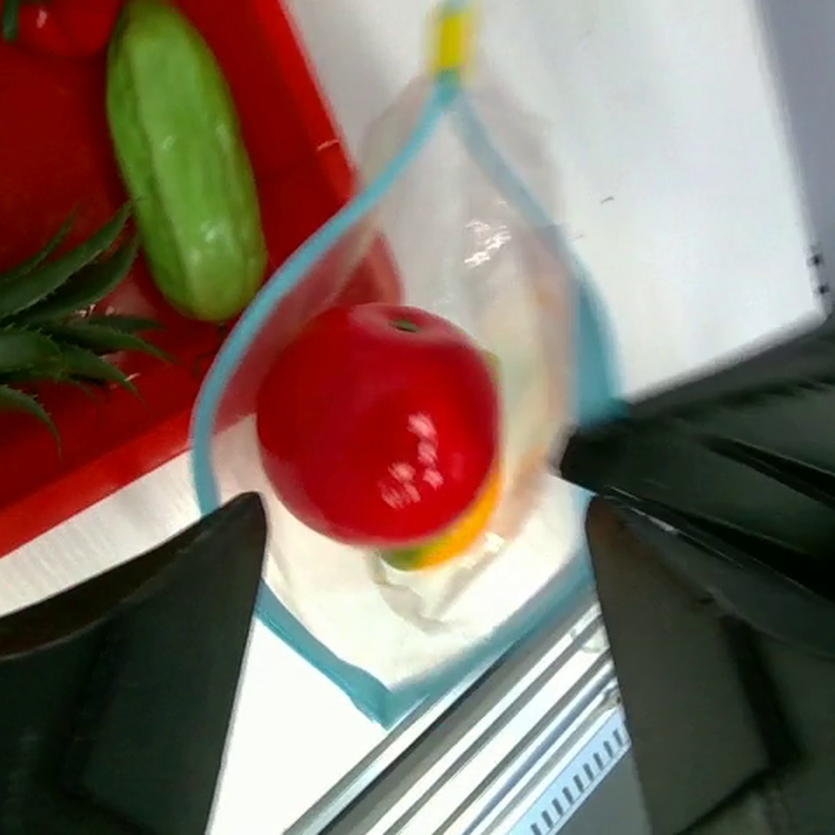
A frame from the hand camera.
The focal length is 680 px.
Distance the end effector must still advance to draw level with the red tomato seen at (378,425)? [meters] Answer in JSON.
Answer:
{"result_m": 0.017}
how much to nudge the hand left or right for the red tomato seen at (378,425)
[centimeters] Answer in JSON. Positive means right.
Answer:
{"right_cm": -1.2}
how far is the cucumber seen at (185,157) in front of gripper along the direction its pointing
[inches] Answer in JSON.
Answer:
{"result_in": 6.2}
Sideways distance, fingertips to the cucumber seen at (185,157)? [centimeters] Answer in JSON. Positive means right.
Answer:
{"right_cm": -9.5}
